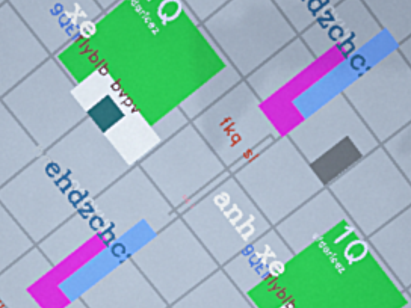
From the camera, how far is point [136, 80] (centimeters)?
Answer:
Roughly 21.0 cm
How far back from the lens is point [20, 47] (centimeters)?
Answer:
Roughly 21.3 cm
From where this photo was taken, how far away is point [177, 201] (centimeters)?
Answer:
Roughly 20.9 cm
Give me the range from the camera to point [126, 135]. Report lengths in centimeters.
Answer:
Roughly 21.1 cm
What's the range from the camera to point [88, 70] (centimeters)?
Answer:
Roughly 21.1 cm
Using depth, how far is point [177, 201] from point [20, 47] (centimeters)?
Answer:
Roughly 11.3 cm
